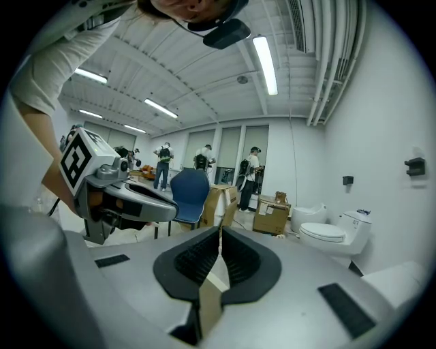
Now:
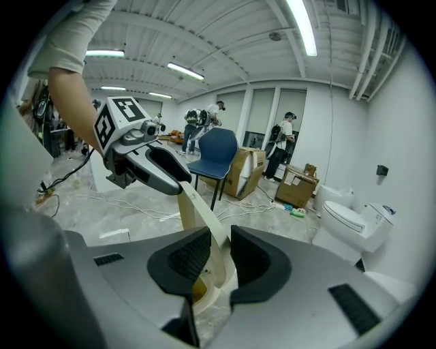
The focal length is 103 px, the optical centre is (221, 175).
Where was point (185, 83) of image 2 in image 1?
[160, 120]
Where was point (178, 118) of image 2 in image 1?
[151, 153]
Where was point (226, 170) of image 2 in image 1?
[200, 211]
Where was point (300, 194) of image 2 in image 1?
[276, 221]
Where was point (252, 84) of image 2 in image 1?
[221, 123]
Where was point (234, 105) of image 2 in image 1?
[204, 143]
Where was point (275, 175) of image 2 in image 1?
[249, 206]
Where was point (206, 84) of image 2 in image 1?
[179, 122]
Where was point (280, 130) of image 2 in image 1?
[248, 164]
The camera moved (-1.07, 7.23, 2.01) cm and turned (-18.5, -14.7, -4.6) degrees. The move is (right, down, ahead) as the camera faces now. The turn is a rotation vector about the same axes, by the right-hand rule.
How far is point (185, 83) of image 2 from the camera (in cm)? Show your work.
Match in image 1: (160, 120)
Lens distortion: too large to triangulate
Depth by eye ≈ 360.0 cm
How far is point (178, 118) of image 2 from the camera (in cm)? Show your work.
Match in image 1: (151, 153)
Lens distortion: too large to triangulate
Depth by eye ≈ 601.7 cm
